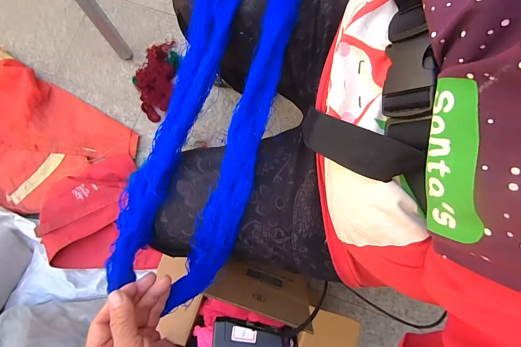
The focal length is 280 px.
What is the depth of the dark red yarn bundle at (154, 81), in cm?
84.4
